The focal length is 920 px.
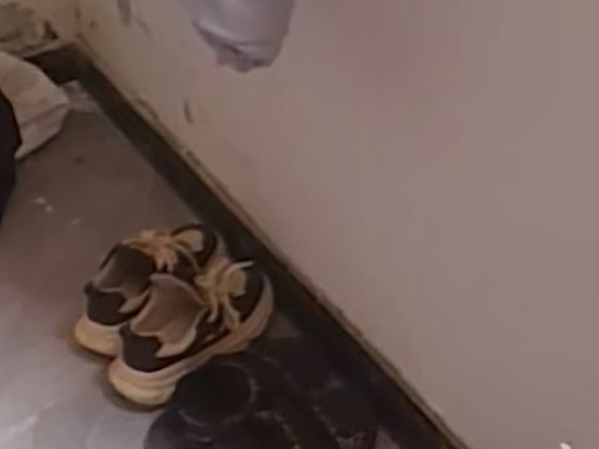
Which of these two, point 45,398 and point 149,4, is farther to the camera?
point 149,4

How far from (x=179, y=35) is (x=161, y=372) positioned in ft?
2.004

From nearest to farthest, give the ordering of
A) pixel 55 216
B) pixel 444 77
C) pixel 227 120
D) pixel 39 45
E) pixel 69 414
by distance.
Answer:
pixel 444 77 → pixel 69 414 → pixel 227 120 → pixel 55 216 → pixel 39 45

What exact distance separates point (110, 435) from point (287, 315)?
0.341 m

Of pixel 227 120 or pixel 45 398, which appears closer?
pixel 45 398

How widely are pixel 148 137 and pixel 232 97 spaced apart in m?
0.363

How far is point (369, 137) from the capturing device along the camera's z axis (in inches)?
52.99

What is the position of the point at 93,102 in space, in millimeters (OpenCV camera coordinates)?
(-465, -278, 2068)

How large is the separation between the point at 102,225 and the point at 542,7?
0.899 metres

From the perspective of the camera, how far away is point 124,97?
1.855m

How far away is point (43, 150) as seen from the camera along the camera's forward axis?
189.3 centimetres

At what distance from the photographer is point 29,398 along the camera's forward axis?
4.511ft

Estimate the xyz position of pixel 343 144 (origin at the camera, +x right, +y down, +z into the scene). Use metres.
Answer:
(0.061, -0.115, 1.376)

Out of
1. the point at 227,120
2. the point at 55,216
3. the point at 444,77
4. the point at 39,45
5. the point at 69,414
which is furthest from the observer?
the point at 39,45

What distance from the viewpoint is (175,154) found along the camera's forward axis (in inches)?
68.04

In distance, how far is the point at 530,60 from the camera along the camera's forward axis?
45.26 inches

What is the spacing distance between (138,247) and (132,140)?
0.461 meters

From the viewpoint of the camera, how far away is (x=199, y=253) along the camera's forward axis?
1.528 meters

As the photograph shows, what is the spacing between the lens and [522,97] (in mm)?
1181

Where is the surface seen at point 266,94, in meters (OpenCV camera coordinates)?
(-0.052, -0.198, 1.439)

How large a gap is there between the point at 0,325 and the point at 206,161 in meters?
0.456

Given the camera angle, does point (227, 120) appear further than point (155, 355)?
Yes

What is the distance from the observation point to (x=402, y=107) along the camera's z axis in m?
1.299
